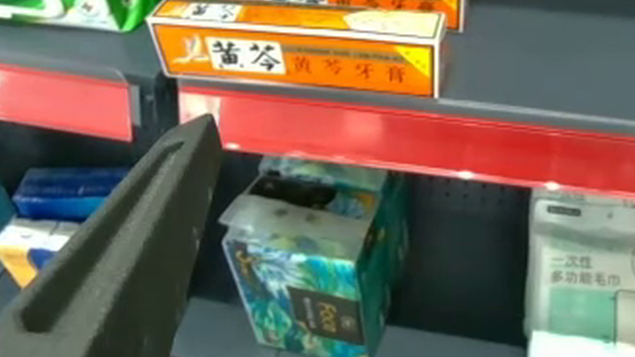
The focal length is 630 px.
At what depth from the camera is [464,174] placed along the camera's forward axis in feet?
1.27

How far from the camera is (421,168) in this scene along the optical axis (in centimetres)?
39.4

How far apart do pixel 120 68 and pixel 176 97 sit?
0.127ft

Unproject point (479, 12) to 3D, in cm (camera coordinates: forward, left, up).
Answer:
(46.8, -12.3, 12.6)

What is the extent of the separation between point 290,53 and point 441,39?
0.302 feet

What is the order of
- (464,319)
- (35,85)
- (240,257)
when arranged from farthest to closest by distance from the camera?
(464,319), (240,257), (35,85)

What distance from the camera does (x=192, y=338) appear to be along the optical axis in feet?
2.41

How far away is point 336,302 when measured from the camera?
607mm

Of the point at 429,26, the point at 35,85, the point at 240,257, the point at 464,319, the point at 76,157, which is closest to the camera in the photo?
the point at 429,26

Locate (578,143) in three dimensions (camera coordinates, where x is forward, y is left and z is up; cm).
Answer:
(36.1, -15.5, 2.1)

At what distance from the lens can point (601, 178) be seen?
1.195 ft

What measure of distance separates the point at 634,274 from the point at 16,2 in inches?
23.83

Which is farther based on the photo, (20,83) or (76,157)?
(76,157)

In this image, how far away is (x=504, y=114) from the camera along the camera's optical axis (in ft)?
1.23

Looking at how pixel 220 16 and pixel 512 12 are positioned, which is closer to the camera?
pixel 220 16

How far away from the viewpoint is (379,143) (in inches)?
15.66

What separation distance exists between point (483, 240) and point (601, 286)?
19.2cm

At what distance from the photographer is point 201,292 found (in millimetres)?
784

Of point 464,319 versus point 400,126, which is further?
point 464,319

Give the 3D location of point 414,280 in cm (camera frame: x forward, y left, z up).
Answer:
(77.3, -12.0, -12.5)

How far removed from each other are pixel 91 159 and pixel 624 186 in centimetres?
66.4

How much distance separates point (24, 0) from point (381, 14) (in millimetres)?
250

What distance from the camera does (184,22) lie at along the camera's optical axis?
0.41 m
